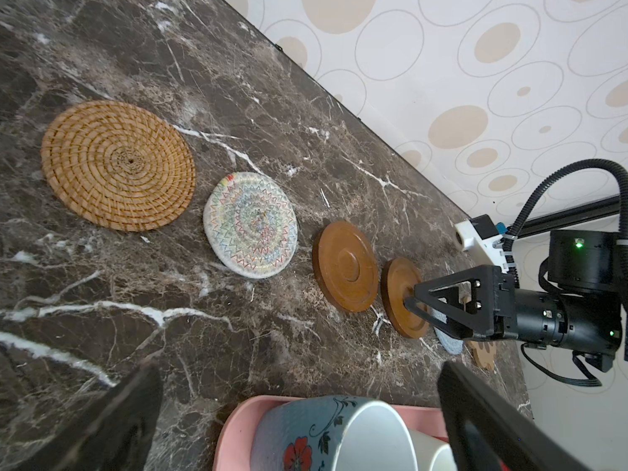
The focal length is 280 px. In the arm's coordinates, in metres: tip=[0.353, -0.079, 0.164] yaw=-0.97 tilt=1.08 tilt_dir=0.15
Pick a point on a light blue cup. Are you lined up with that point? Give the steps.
Light blue cup: pixel (330, 433)
Going straight down, the gripper lands at: (159, 376)
Offset right in the picture: about 0.070 m
Offset up in the picture: about -0.027 m
Picture right, in the arm's axes = (cos(yaw), sin(yaw)) = (cos(-0.97), sin(-0.97)) = (0.565, -0.825)
Picture up, in the arm's axes = (-sin(yaw), cos(yaw)) = (0.825, 0.565)
Move = offset right * picture right + offset up * picture up = 0.070 * (0.565, -0.825) + (-0.027) * (0.825, 0.565) = (0.017, -0.073) m
Target = tip + move = (0.353, -0.079) + (0.017, -0.073) = (0.370, -0.152) m
Length of the move = sqrt(0.017^2 + (-0.073)^2) = 0.075 m
Lined up (within 0.02 m)? 0.075 >= 0.02, so no
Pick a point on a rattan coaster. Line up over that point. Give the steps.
Rattan coaster: pixel (118, 166)
Going straight down, the gripper lands at: (159, 376)
Offset right in the picture: about -0.061 m
Offset up in the picture: about 0.139 m
Picture right, in the arm's axes = (cos(yaw), sin(yaw)) = (cos(-0.97), sin(-0.97)) = (0.565, -0.825)
Picture up, in the arm's axes = (-sin(yaw), cos(yaw)) = (0.825, 0.565)
Move = offset right * picture right + offset up * picture up = -0.061 * (0.565, -0.825) + 0.139 * (0.825, 0.565) = (0.080, 0.129) m
Target = tip + move = (0.353, -0.079) + (0.080, 0.129) = (0.433, 0.050) m
Length of the move = sqrt(0.080^2 + 0.129^2) = 0.152 m
Lined up before the move (within 0.02 m)? 0.152 >= 0.02, so no
